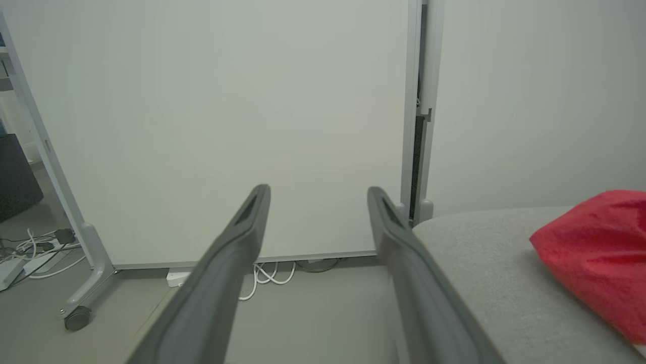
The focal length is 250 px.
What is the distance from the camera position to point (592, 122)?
2.057 feet

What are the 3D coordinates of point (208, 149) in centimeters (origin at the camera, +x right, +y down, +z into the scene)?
(-29.7, -8.0, 64.9)

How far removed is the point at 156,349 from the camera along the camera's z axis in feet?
0.157

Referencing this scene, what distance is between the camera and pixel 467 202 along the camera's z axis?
723 millimetres

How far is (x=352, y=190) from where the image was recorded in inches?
27.42

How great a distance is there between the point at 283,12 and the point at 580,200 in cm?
99.2

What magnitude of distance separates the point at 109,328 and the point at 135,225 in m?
0.289

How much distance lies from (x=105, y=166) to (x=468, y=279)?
87.7 cm

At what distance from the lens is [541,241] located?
0.269 m

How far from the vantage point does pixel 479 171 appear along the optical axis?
684mm

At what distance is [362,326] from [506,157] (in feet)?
1.963

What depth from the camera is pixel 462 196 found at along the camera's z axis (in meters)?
0.717

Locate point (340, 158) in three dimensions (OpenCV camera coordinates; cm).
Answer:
(5.2, -5.7, 66.1)

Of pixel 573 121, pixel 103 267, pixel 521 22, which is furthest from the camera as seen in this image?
pixel 103 267

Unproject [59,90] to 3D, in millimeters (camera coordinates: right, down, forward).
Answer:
(-661, -226, 588)

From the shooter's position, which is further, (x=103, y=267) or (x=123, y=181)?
(x=103, y=267)

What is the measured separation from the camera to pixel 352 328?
2.051ft

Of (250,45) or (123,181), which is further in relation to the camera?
(123,181)

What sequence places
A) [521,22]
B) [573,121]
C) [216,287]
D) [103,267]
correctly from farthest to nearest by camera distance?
[103,267]
[573,121]
[521,22]
[216,287]

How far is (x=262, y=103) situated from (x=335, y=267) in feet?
1.864

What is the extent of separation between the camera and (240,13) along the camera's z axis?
0.534 m

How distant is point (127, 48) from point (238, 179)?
39.8 centimetres

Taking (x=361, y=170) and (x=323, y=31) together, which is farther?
(x=361, y=170)
